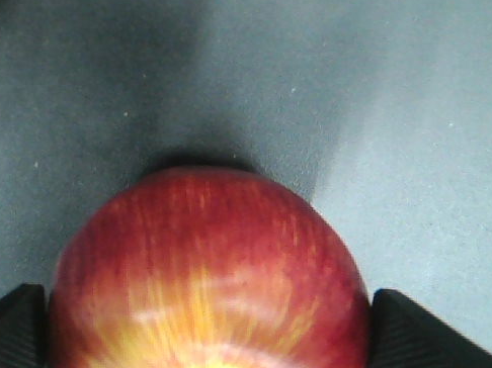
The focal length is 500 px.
To line the hand up with the apple, how far left or right, and how far up or down? Measure in millimeters. Left: 1mm; up: 17mm
